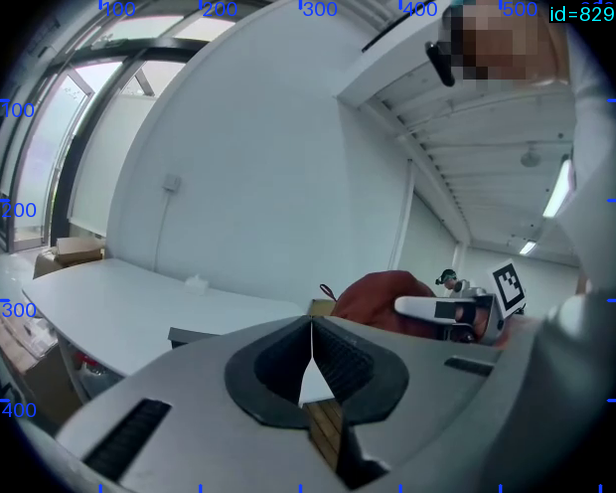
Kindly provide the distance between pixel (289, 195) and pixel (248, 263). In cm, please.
48.6 cm
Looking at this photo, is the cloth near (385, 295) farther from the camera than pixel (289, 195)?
No
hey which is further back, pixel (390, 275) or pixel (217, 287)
Pixel (217, 287)
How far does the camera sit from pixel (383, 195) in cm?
129.9 cm
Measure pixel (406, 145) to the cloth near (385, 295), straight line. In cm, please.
187.5 cm
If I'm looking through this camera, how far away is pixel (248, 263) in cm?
84.0 cm
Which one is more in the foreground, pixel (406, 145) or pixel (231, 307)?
Pixel (231, 307)
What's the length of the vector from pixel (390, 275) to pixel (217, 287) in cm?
88.9 cm
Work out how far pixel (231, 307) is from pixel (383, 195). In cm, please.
147.6 cm
